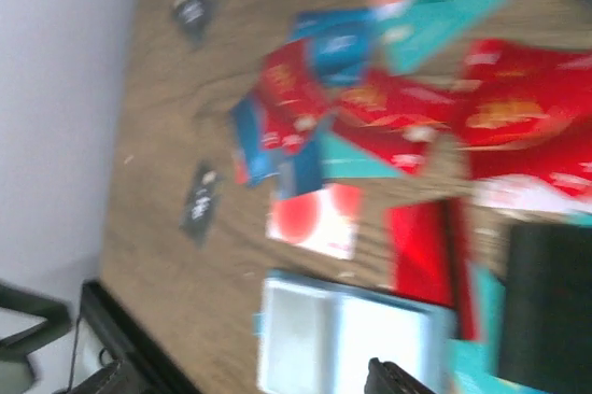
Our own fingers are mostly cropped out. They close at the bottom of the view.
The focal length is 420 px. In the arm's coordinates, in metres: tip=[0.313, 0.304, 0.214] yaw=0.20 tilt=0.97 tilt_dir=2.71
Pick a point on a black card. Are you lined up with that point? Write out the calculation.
Black card: pixel (202, 194)
Going straight down, the gripper lands at: (531, 317)
Gap right in the image ≈ -0.299 m
Gap up in the image ≈ 0.104 m
Image right, in the arm's axes = (cos(yaw), sin(yaw)) = (cos(0.20), sin(0.20)) = (0.980, 0.199)
Image up, in the arm's axes = (-sin(yaw), cos(yaw)) = (-0.199, 0.980)
Move = gap right × image right + gap up × image up = -0.299 × (0.980, 0.199) + 0.104 × (-0.199, 0.980) = (-0.314, 0.042) m
Goal = tip + move = (0.313, 0.304) + (-0.314, 0.042) = (-0.001, 0.346) m
Length of the move = √((-0.314)² + 0.042²) = 0.317 m
Lined up (within 0.02 m)? 0.317 ≥ 0.02, so no
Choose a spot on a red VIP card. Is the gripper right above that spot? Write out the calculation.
Red VIP card: pixel (431, 271)
Going straight down, the gripper lands at: (531, 317)
Gap right in the image ≈ -0.053 m
Gap up in the image ≈ 0.023 m
Image right, in the arm's axes = (cos(yaw), sin(yaw)) = (cos(0.20), sin(0.20)) = (0.980, 0.199)
Image up, in the arm's axes = (-sin(yaw), cos(yaw)) = (-0.199, 0.980)
Move = gap right × image right + gap up × image up = -0.053 × (0.980, 0.199) + 0.023 × (-0.199, 0.980) = (-0.057, 0.012) m
Goal = tip + move = (0.313, 0.304) + (-0.057, 0.012) = (0.256, 0.316) m
Length of the move = √((-0.057)² + 0.012²) = 0.058 m
Lined up (within 0.02 m)? 0.058 ≥ 0.02, so no
